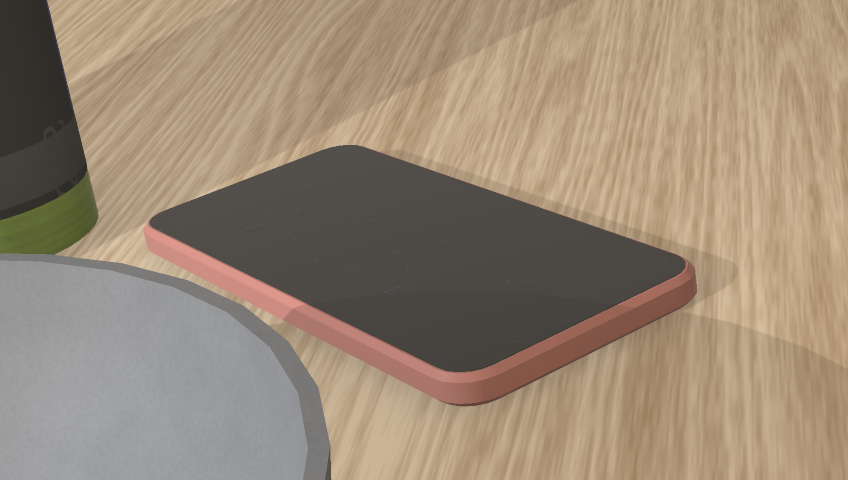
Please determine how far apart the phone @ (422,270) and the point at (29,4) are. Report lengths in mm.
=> 138 millimetres
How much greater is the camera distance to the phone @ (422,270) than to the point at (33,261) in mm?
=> 109 millimetres
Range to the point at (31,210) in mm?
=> 482 millimetres
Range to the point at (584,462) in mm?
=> 344 millimetres
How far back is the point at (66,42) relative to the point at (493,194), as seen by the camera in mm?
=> 243 millimetres
